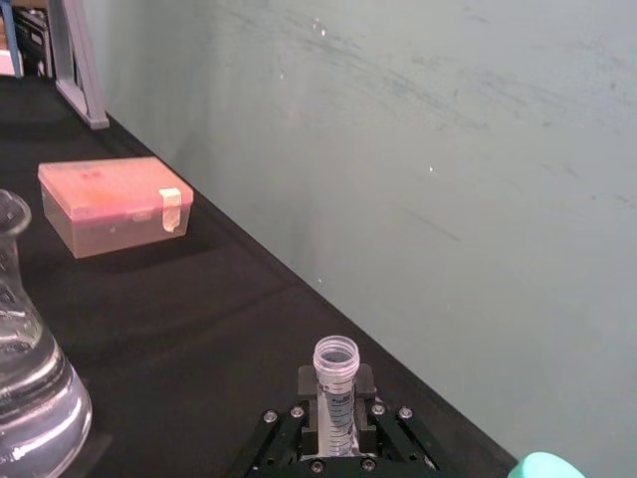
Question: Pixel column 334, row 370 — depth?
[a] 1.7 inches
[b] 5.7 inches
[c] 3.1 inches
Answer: b

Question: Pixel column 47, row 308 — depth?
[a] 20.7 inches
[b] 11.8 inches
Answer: b

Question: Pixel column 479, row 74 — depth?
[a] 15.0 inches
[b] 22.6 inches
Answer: b

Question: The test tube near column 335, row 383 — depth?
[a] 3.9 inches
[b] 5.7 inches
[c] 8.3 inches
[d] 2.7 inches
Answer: b

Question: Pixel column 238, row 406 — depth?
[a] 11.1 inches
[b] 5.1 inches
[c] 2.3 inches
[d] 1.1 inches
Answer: a

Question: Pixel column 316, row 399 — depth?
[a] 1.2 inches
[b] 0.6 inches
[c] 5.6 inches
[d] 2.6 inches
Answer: c

